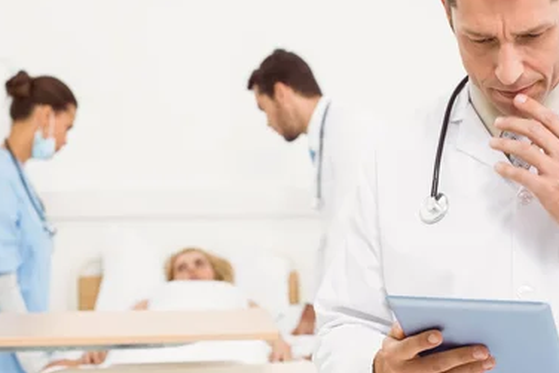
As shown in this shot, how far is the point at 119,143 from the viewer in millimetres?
3867

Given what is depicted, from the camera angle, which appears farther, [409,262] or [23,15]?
[23,15]

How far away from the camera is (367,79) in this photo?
3915mm

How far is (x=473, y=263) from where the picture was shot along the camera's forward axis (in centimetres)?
131

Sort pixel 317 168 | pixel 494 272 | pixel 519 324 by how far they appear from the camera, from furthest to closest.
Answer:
pixel 317 168
pixel 494 272
pixel 519 324

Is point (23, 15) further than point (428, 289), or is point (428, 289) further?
point (23, 15)

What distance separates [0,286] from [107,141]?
0.71m

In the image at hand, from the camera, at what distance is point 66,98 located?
12.0 ft

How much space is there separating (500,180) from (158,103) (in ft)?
8.64

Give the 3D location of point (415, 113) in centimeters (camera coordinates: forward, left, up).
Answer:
(147, -17, 9)

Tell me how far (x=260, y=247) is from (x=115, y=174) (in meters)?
0.54

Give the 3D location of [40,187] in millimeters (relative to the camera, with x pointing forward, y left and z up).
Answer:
(3802, 776, -5)

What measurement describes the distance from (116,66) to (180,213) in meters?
0.53

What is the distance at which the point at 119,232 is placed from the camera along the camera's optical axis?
382cm

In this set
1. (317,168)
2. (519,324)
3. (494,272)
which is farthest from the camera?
(317,168)

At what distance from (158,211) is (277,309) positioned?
0.51m

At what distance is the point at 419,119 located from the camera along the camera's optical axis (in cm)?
144

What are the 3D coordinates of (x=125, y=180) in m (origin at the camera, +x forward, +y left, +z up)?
(3.87, 0.51, 0.02)

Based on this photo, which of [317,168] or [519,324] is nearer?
[519,324]

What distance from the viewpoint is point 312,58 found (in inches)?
153

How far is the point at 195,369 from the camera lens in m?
2.66

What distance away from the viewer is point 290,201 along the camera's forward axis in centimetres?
387

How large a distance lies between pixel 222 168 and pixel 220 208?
0.14 m
